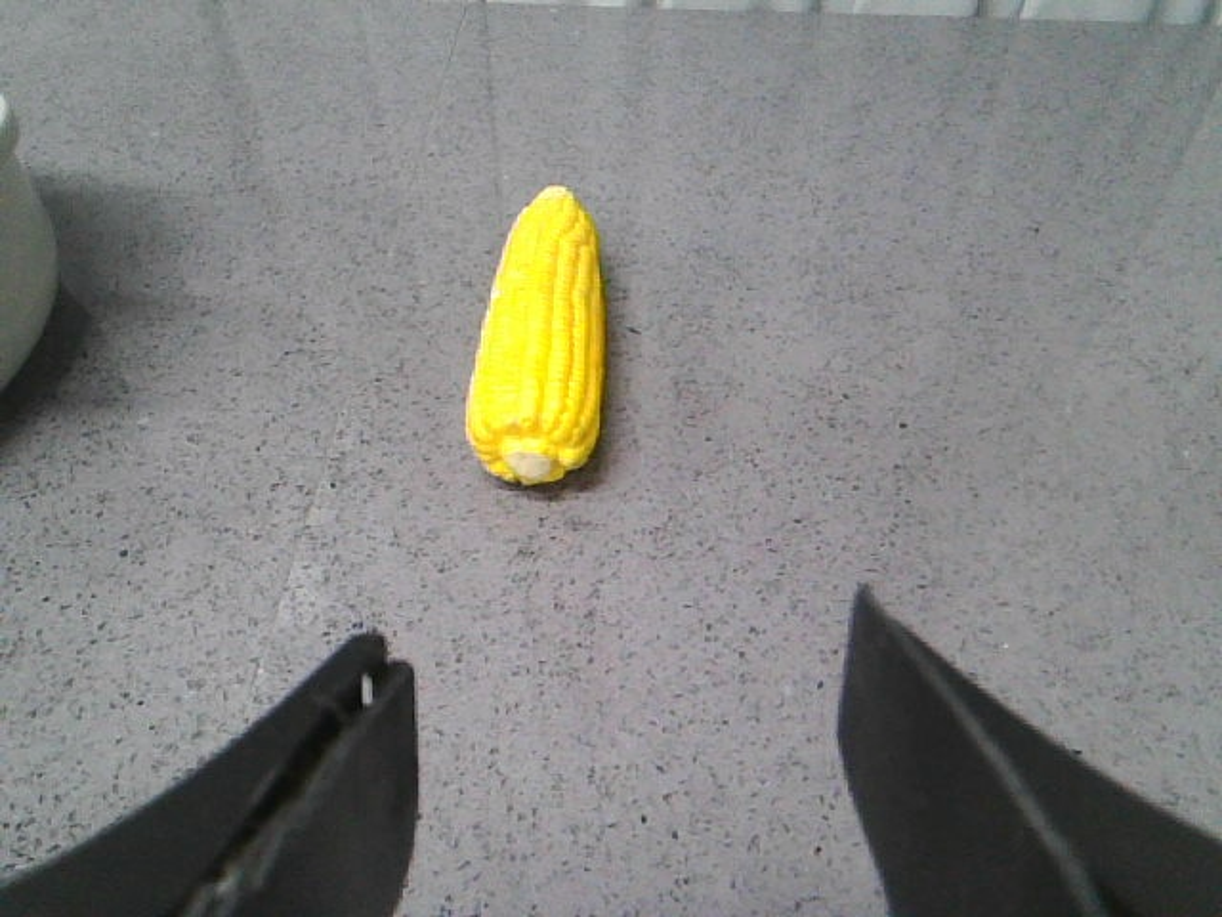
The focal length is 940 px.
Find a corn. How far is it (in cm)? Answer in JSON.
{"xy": [537, 381], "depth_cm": 34.9}
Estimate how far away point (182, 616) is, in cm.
33.0
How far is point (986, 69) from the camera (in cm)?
63.3
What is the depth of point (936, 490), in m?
0.377
